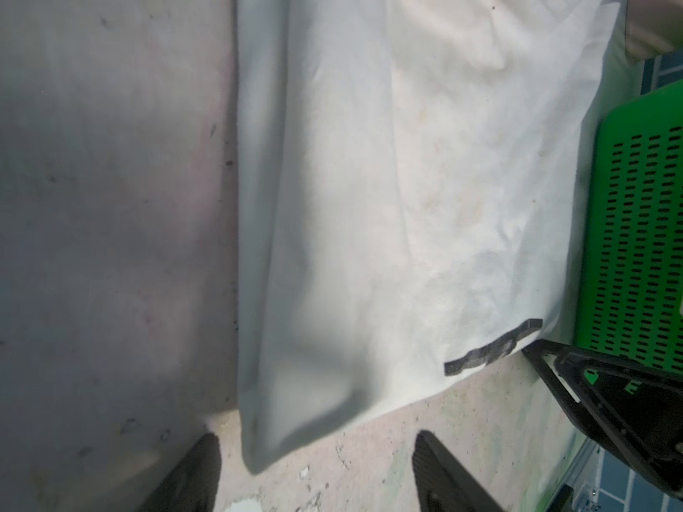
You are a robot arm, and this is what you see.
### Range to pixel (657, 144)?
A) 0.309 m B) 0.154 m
A) 0.309 m

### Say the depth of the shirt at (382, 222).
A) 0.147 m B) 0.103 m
B) 0.103 m

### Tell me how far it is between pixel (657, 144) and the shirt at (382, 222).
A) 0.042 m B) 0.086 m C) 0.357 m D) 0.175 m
C) 0.357 m

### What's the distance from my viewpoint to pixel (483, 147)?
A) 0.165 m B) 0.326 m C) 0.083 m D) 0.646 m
A) 0.165 m

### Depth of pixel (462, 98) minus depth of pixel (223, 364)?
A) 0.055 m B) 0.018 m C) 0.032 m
A) 0.055 m

